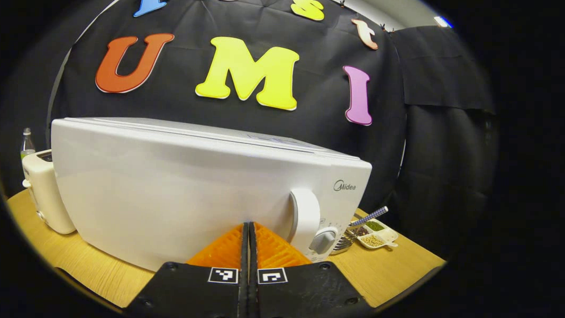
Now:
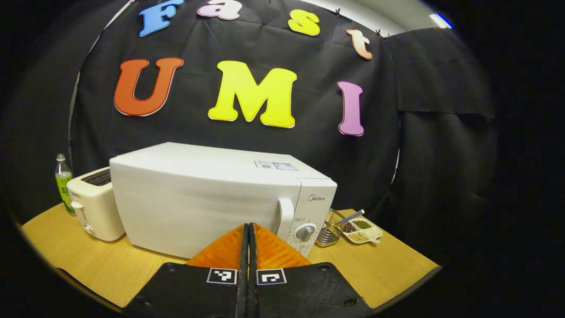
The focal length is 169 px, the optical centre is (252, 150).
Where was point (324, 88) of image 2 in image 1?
[328, 71]
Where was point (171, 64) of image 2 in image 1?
[160, 40]
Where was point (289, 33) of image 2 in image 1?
[291, 15]
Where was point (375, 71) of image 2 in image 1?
[381, 61]
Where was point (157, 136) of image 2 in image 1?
[135, 113]
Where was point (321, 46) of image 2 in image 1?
[326, 31]
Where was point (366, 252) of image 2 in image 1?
[382, 257]
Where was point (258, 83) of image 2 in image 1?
[255, 60]
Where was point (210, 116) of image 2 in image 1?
[198, 92]
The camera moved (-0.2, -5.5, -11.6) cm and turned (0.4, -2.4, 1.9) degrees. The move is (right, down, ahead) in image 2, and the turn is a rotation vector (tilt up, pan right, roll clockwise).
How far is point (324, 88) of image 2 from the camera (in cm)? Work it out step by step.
Match in image 1: (328, 71)
Lens distortion: too large to triangulate
Depth: about 70.2 cm
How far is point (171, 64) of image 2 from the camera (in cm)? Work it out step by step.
Match in image 1: (160, 40)
Lens distortion: too large to triangulate
Depth: about 59.0 cm
